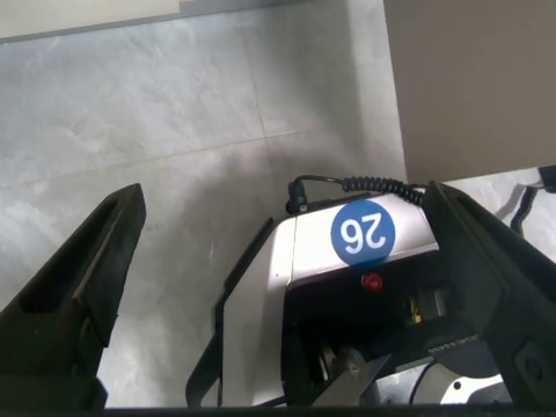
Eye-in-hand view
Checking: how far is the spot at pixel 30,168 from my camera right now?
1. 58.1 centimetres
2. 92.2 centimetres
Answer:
1
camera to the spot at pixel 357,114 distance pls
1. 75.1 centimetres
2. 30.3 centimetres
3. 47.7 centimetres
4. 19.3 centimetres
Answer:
1
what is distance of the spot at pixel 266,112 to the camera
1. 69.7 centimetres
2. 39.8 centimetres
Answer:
1
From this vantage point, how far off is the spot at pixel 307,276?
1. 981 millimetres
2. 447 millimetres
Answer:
2
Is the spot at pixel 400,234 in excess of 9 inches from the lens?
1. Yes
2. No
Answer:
1
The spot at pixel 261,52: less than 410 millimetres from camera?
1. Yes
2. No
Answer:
2
